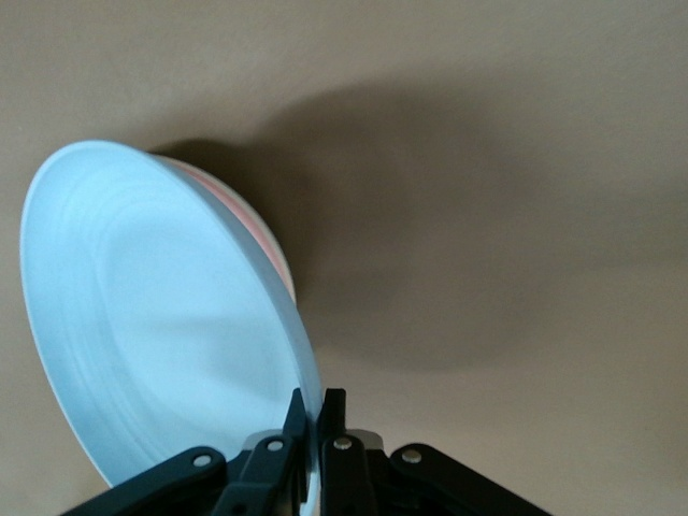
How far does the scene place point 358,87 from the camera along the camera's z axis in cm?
22.9

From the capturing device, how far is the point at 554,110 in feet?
0.679

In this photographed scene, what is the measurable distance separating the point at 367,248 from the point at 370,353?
0.086 metres

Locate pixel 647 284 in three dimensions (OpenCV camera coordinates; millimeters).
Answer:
(168, 14, 230)

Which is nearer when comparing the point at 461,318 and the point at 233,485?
the point at 233,485

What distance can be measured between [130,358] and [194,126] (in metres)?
0.148

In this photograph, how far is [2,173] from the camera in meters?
0.332

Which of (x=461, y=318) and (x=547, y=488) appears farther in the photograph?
(x=547, y=488)

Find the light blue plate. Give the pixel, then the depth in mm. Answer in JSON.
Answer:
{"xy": [162, 324], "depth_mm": 222}

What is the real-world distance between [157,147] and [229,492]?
25.1 cm

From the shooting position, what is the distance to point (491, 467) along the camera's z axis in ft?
1.048

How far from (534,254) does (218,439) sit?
20.6 cm

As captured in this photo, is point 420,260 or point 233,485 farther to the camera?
point 420,260

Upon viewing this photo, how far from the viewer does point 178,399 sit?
23.1cm

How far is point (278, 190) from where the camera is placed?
0.268 meters

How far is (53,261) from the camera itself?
20.9cm

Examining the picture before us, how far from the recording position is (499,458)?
1.034 feet

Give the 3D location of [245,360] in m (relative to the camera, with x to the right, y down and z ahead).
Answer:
(-0.051, 0.051, 0.208)
